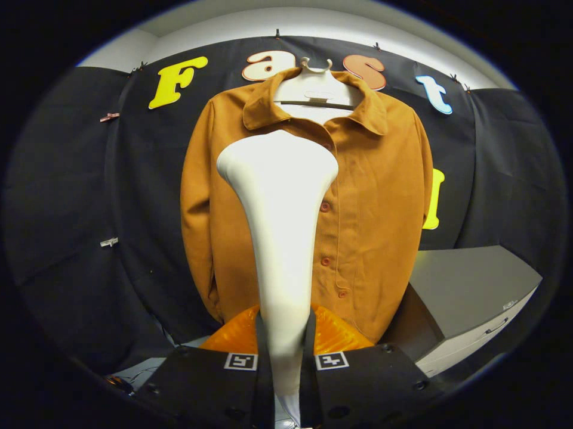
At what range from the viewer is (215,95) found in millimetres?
605

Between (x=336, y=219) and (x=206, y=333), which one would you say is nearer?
(x=336, y=219)

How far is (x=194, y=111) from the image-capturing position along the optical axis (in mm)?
618

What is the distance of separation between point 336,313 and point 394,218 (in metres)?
0.217

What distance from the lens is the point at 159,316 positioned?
34.16 inches

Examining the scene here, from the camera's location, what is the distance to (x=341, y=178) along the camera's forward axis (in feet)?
0.917

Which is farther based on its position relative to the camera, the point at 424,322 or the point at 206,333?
the point at 206,333

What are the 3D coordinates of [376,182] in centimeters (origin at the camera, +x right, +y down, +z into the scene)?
(13.9, -5.8, 27.8)

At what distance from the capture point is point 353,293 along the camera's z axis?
30.2 cm

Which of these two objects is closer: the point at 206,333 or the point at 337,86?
the point at 337,86

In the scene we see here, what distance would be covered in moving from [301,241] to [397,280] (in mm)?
288

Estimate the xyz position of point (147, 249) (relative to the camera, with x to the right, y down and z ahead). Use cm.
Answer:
(-66.0, 18.4, 74.3)

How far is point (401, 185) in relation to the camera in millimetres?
274

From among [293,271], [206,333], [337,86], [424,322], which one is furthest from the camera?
[206,333]

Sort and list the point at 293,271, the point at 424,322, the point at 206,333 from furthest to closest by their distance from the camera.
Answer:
the point at 206,333
the point at 424,322
the point at 293,271

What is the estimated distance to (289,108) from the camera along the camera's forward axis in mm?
263

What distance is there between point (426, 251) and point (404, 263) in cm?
19.6

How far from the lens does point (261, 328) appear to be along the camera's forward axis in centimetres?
9.5

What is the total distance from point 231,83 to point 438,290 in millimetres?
985

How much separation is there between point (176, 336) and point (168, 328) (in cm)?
12.3

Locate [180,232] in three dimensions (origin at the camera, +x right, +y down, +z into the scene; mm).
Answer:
(-435, 81, 717)

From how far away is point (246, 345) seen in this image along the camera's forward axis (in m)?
0.077

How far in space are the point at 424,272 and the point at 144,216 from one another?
100.7cm
